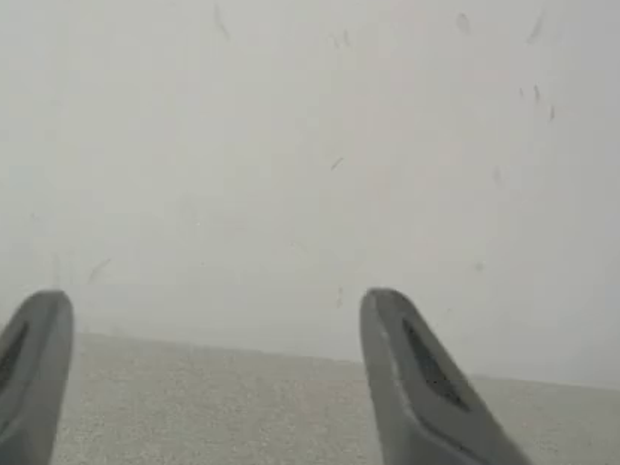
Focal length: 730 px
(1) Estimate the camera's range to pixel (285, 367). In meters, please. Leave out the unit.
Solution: 0.525
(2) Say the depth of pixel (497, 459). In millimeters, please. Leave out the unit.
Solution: 77
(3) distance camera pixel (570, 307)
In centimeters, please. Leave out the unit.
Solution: 74.0
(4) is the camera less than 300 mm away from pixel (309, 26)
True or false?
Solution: false
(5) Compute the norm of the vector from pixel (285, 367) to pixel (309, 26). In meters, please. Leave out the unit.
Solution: 0.280
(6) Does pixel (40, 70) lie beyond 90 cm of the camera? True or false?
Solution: false
